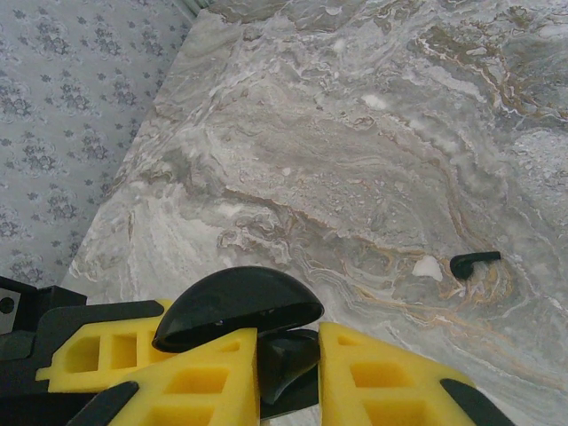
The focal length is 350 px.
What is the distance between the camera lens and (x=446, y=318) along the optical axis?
23.8 cm

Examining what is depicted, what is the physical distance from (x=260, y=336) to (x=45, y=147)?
1.997ft

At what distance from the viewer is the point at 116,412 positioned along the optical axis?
5.6 centimetres

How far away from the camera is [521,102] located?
0.270 metres

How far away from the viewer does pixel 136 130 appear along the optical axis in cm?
66.3

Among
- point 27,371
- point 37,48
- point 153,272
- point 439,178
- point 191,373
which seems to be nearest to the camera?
point 191,373

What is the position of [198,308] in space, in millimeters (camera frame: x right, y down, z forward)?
(-23, 25, 90)

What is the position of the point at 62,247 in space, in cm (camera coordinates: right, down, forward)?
(-38.1, 5.8, 58.7)

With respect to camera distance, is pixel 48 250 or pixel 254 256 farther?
pixel 48 250

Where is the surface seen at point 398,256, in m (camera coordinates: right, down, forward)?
(0.090, 0.034, 0.274)

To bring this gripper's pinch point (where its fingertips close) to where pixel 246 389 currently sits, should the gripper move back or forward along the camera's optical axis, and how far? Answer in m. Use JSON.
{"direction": "back", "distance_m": 0.027}

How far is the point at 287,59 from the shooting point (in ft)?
1.499

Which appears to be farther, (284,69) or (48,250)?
(48,250)

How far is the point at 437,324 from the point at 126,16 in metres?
0.696

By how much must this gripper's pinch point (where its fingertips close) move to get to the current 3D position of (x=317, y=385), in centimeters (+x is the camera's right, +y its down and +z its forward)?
(0.8, 1.3, 0.4)

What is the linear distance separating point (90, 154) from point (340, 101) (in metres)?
0.462

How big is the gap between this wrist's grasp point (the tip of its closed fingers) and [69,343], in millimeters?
71

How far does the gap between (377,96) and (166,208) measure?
0.992 ft

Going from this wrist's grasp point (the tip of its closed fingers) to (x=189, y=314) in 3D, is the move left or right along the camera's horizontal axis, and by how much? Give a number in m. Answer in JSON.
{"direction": "left", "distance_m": 0.026}

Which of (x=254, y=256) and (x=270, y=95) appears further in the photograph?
(x=270, y=95)

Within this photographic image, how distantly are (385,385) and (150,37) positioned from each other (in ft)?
2.455

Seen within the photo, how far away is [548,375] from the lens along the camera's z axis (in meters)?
0.199

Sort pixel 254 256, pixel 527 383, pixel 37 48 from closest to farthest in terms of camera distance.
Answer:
pixel 527 383 → pixel 254 256 → pixel 37 48

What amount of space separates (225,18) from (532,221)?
1.894ft

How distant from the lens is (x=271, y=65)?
18.55 inches

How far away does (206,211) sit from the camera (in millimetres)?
421

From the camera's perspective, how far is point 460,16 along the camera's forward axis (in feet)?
1.096
